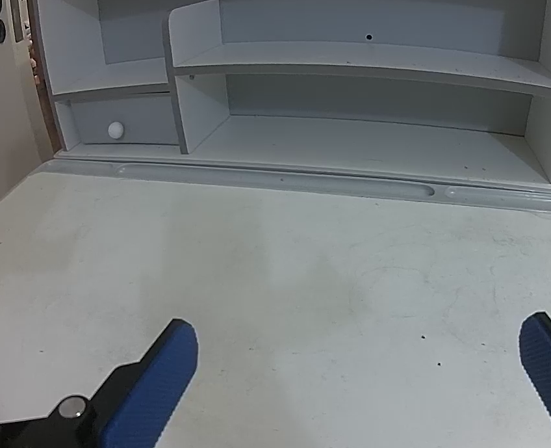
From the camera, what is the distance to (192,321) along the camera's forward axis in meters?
0.292

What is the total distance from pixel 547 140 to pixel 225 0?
1.572 feet

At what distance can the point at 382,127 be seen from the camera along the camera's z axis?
536 mm

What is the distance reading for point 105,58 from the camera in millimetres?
628

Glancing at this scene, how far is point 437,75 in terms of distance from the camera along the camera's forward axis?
0.366 m

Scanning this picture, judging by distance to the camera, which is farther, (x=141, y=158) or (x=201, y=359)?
(x=141, y=158)

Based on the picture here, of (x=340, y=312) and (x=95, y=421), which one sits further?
(x=340, y=312)

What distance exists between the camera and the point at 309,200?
0.406m

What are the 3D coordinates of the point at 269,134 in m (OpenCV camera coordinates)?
(-0.010, -0.123, 0.546)

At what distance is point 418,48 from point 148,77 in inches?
14.40

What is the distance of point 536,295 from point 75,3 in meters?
0.725

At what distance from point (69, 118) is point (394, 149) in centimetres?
49.8

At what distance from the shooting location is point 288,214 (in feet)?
1.274

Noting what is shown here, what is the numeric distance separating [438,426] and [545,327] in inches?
6.05

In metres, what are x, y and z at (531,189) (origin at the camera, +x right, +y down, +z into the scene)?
(0.284, -0.038, 0.381)

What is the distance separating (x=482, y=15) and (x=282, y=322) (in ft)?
1.471

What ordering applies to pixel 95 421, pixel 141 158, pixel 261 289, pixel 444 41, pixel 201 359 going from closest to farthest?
pixel 95 421
pixel 201 359
pixel 261 289
pixel 444 41
pixel 141 158

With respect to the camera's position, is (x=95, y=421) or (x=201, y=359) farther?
(x=201, y=359)

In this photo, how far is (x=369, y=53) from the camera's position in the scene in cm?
43.4

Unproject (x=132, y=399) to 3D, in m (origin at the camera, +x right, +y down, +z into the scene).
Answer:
(-0.034, 0.039, 0.081)

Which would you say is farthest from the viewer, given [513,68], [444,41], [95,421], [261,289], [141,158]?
[141,158]

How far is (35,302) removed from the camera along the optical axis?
1.051 feet

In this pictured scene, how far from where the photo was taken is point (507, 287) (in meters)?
0.276
